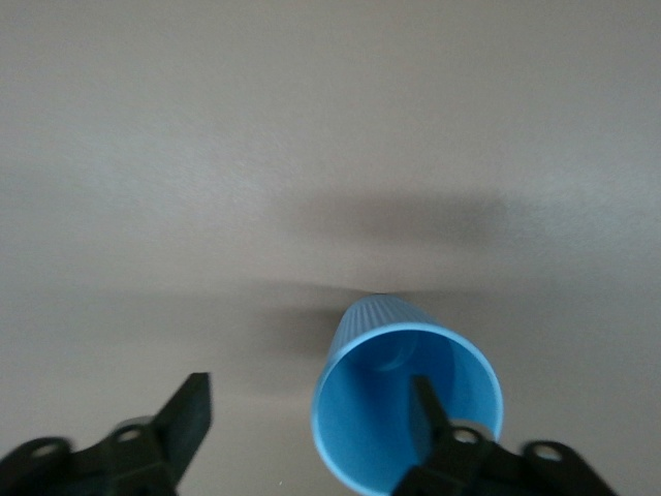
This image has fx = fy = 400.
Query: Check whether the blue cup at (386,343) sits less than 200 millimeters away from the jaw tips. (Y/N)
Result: Y
